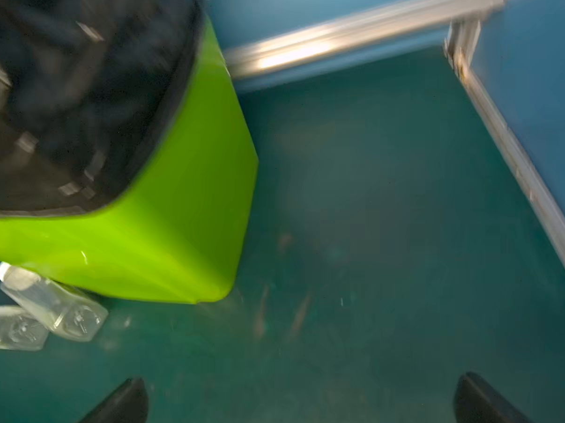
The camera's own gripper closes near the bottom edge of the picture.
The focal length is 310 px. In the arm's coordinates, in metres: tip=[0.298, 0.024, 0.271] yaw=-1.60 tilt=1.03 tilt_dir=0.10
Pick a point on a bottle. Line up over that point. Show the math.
Bottle: pixel (69, 313)
Where the gripper would land: (341, 409)
Error right in the image ≈ -0.307 m
Error up in the image ≈ 0.093 m
Image right, in the arm's axes = (cos(yaw), sin(yaw)) = (cos(-1.60), sin(-1.60)) = (-0.029, -1.000)
Image up, in the arm's axes = (-sin(yaw), cos(yaw)) = (1.000, -0.029)
Move = error right * image right + error up * image up = -0.307 * (-0.029, -1.000) + 0.093 * (1.000, -0.029) = (0.102, 0.304) m
Target = tip + move = (0.298, 0.024) + (0.102, 0.304) = (0.400, 0.328) m
Length of the move = sqrt(0.102^2 + 0.304^2) = 0.321 m
Already lined up (within 0.02 m)? 0.321 >= 0.02, so no
